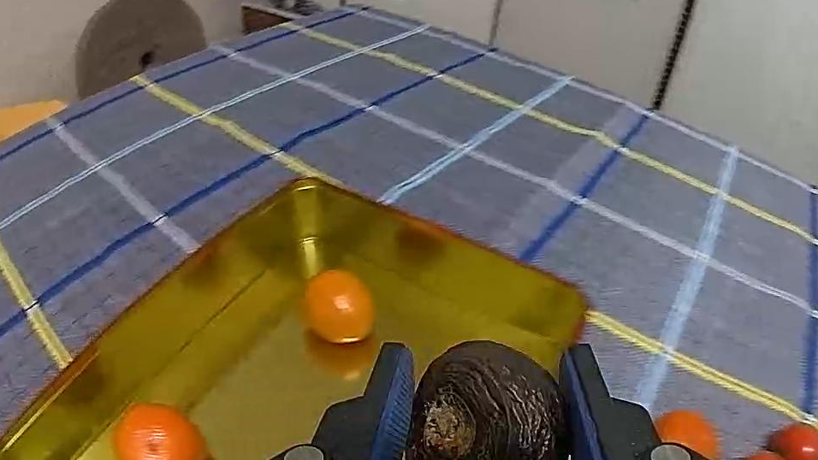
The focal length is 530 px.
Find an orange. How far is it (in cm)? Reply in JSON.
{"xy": [340, 312], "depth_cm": 24.8}
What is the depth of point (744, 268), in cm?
37.2
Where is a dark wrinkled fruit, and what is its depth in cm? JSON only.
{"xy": [491, 427], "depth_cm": 10.0}
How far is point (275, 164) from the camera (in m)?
0.38
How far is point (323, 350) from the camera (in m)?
0.26
